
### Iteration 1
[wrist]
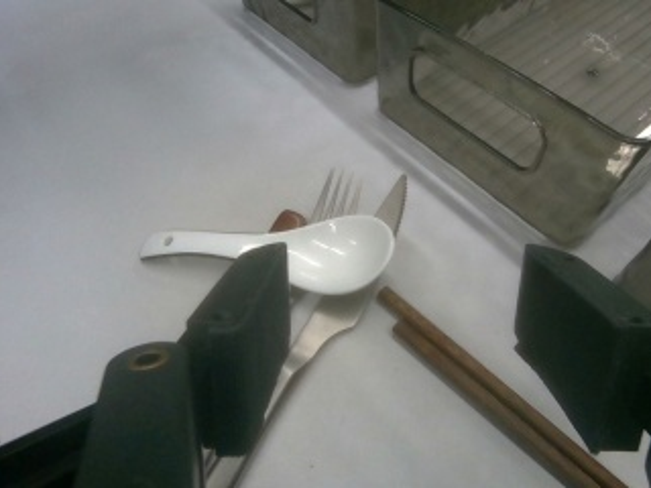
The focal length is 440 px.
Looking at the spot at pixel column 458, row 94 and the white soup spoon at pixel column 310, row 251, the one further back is the spot at pixel column 458, row 94.

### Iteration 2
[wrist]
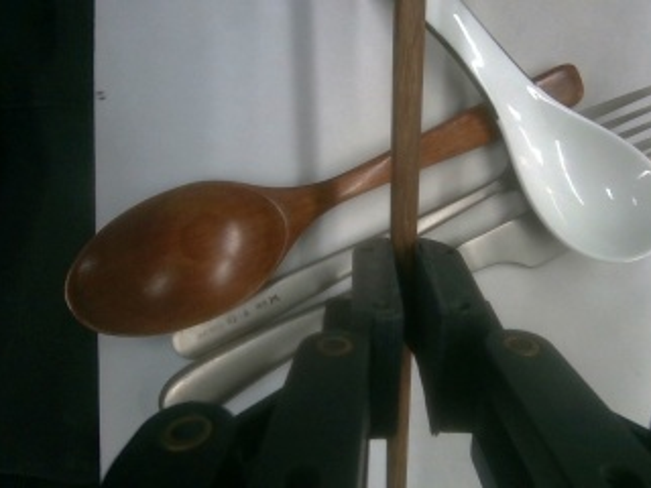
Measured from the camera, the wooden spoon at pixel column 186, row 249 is 0.13 metres away.

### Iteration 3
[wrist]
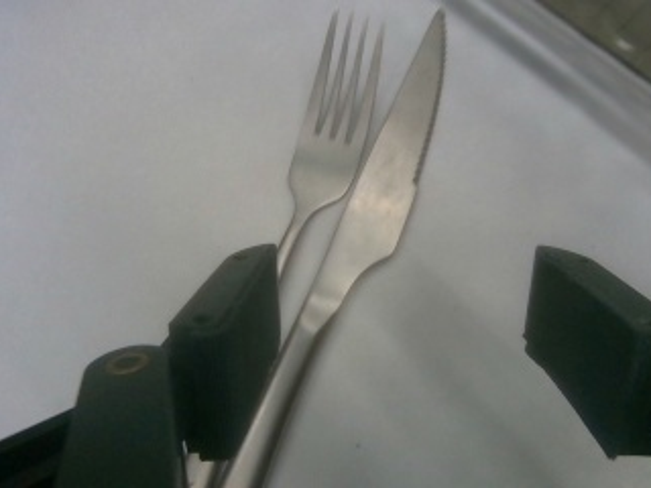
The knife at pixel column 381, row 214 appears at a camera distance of 0.15 metres.
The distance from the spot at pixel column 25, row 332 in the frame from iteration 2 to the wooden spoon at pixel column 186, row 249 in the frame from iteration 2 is 0.10 metres.
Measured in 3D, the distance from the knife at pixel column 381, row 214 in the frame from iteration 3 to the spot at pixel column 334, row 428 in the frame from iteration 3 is 0.07 metres.
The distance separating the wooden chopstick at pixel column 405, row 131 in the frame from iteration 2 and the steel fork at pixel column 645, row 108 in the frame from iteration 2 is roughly 0.14 metres.
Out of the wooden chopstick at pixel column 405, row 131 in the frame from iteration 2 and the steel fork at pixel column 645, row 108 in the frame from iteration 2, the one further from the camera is the steel fork.
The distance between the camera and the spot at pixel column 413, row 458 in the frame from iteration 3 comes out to 0.13 metres.
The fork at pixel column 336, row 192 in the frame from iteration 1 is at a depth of 0.25 metres.
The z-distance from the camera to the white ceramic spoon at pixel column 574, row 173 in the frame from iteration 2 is 0.14 metres.
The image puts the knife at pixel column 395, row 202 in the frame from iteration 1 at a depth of 0.24 metres.
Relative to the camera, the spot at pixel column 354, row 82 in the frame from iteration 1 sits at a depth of 0.30 metres.
